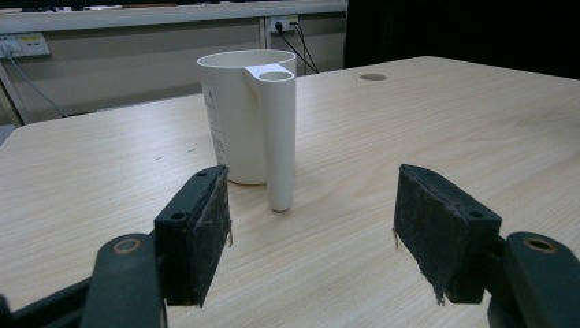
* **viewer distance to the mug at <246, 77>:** 199 mm
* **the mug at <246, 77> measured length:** 118 mm
